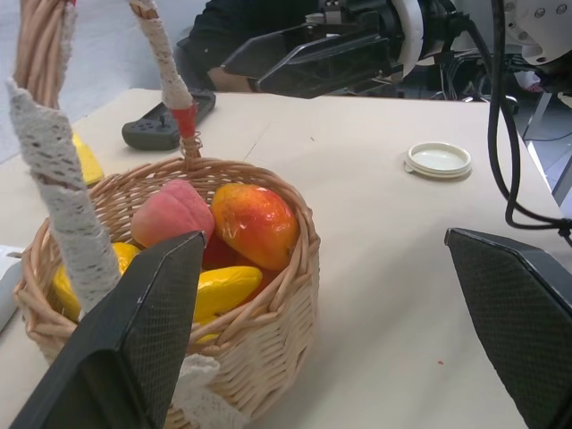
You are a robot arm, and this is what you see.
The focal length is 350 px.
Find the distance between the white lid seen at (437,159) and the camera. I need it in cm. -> 51.2 cm
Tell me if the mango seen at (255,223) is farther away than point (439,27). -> yes
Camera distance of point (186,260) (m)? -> 0.087 m
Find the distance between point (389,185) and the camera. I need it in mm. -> 465 mm
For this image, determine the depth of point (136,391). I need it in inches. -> 2.4 in
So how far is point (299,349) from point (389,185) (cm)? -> 28.6 cm
